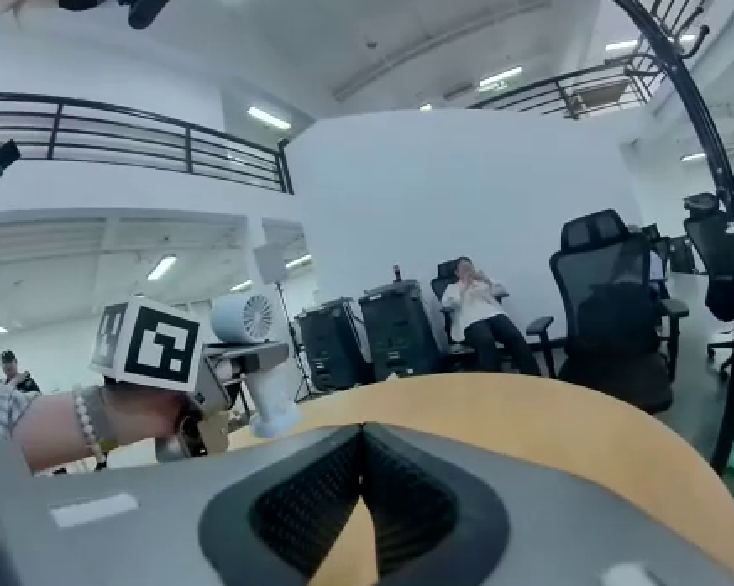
[request] Which sits in front relative to the camera, the spot at (152, 237) or the spot at (230, 304)?
(1) the spot at (152, 237)
(2) the spot at (230, 304)
[reply] 2
[request] Which sits in front relative to the camera, the spot at (323, 224) or the spot at (461, 321)?
(1) the spot at (323, 224)
(2) the spot at (461, 321)
[reply] 2
[request] Which sits in front relative to the camera, the spot at (348, 222) or the spot at (529, 200)?
(1) the spot at (529, 200)
(2) the spot at (348, 222)
[reply] 1
